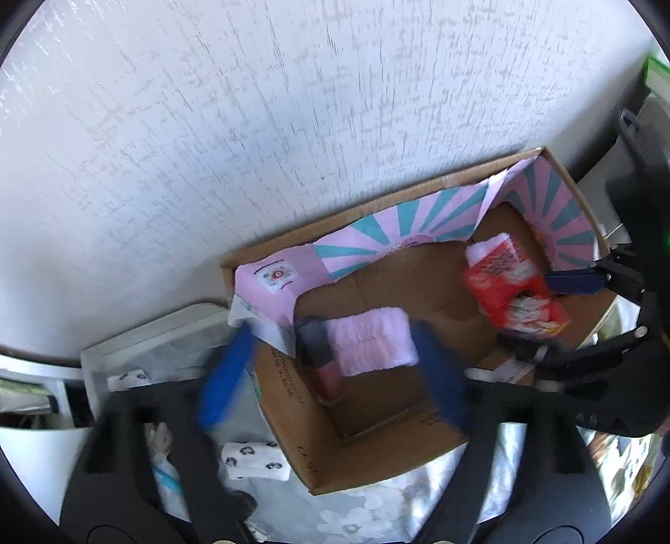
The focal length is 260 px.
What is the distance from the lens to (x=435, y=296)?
0.759ft

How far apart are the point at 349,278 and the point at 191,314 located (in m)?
0.177

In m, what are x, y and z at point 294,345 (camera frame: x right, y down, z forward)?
(-0.033, 0.058, 0.211)

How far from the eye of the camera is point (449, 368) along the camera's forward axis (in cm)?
8.8

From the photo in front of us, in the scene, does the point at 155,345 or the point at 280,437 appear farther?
the point at 155,345

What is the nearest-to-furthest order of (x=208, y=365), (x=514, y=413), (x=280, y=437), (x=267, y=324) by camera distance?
(x=514, y=413) < (x=208, y=365) < (x=280, y=437) < (x=267, y=324)

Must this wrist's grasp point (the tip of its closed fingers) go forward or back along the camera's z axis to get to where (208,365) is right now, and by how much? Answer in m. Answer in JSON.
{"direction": "back", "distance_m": 0.043}

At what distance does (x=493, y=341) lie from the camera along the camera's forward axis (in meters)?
0.213

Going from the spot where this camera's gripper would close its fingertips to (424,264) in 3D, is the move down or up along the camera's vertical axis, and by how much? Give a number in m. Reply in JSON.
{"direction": "up", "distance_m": 0.046}

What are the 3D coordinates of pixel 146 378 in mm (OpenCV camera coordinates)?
(-228, 125, 234)

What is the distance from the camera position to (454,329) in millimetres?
222

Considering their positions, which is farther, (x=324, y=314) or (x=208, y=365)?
(x=324, y=314)

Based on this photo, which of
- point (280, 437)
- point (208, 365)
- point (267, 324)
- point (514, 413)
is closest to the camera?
point (514, 413)

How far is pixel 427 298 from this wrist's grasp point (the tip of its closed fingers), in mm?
135

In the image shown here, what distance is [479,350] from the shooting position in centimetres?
21.3

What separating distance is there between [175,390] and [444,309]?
0.225m

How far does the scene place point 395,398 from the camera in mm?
209

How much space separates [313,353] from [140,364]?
0.229 meters

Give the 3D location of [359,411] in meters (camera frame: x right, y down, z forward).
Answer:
(0.023, 0.122, 0.209)

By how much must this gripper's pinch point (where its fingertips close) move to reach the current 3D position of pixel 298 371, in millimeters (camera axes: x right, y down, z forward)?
(-29, 44, 69)

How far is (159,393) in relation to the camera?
0.068 meters

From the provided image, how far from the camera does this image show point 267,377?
0.150 meters

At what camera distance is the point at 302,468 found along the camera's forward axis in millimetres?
124

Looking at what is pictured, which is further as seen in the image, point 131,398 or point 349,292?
point 349,292

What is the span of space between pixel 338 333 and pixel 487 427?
152 mm

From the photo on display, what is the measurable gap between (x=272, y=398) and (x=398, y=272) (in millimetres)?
160

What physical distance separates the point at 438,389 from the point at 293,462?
0.100 metres
